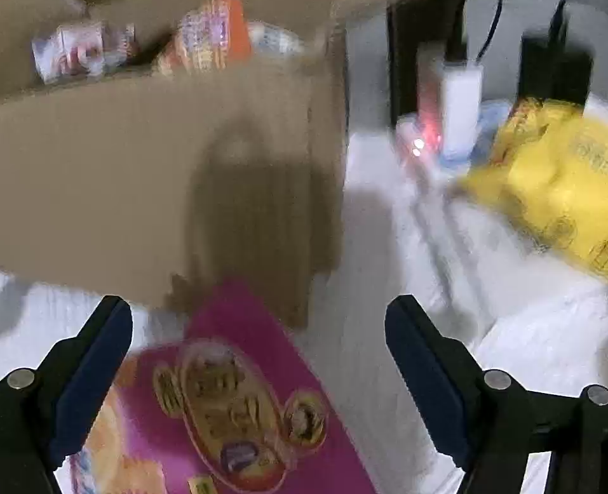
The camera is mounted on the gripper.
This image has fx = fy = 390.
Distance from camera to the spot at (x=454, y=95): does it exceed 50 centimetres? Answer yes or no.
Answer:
no
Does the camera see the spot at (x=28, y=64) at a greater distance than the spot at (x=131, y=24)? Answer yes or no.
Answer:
no
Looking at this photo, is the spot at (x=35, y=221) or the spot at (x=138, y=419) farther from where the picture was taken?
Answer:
spot at (x=35, y=221)
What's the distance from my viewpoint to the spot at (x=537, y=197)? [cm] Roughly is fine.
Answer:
15
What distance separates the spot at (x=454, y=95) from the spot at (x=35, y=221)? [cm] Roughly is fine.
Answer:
24
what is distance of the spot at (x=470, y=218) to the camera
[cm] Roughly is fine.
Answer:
20
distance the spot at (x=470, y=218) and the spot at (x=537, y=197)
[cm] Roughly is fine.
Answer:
5
